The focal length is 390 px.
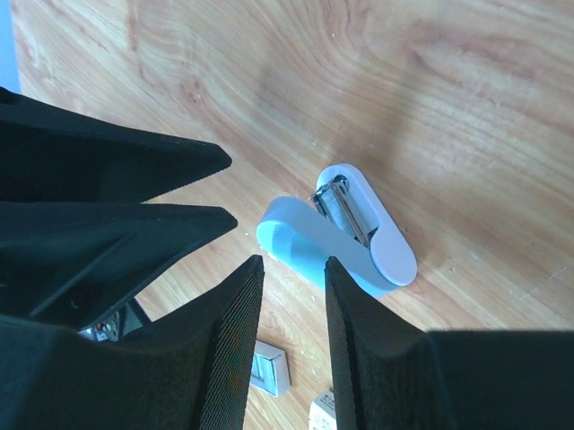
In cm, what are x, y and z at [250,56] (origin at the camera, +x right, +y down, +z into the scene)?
(-2.0, -9.0, 21.9)

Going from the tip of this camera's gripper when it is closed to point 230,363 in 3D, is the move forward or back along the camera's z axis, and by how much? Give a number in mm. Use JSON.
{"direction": "back", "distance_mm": 60}

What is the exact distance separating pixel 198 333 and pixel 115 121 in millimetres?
345

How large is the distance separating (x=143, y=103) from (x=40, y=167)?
0.18m

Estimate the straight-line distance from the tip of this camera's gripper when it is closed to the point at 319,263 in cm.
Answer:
1.2

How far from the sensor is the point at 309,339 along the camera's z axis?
0.24 m

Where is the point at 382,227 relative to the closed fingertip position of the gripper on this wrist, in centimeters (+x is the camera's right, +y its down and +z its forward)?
(4.0, -1.3, 2.1)

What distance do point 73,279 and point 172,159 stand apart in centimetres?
5.8

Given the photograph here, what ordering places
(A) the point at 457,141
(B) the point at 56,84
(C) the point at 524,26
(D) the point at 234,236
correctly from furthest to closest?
(B) the point at 56,84 → (D) the point at 234,236 → (A) the point at 457,141 → (C) the point at 524,26

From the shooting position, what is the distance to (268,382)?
26.7 cm

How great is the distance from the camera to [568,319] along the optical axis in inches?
5.28

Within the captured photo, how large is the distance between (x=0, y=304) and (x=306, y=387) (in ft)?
0.61

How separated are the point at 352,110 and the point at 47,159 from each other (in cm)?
12.7

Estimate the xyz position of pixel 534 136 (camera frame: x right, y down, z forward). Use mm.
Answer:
(86, -27, 128)

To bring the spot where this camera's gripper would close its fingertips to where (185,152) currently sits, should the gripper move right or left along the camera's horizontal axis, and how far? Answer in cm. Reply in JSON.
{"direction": "left", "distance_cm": 4.3}

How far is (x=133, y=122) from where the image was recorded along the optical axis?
34.4 cm

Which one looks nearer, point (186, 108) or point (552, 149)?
point (552, 149)

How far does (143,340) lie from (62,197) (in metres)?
0.12

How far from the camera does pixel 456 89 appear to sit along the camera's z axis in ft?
0.47

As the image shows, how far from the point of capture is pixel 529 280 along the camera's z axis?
0.462 ft

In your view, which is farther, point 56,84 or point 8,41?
point 8,41

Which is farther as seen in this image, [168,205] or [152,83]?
[152,83]

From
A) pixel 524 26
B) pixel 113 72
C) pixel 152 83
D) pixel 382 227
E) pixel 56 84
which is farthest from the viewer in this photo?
pixel 56 84

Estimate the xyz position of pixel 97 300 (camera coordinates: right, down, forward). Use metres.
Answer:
(-0.077, 0.035, 0.161)

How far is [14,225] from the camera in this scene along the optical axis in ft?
0.40

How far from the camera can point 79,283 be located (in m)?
0.15

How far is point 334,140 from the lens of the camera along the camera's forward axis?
7.52 inches
